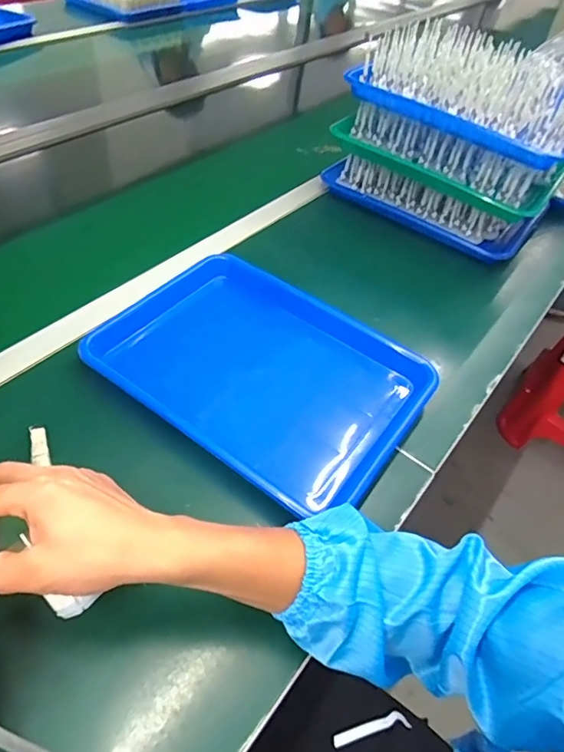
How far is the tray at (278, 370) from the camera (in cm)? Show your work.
Opposite edges: (128, 307), (376, 481)
True size ≈ 33.2 cm
Size in pixels = √((376 - 128)² + (481 - 307)²) = 303 px
Focal length ≈ 500 px
Depth = focal length · true size / size in pixels = 500 · 33.2 / 303 = 54.8 cm
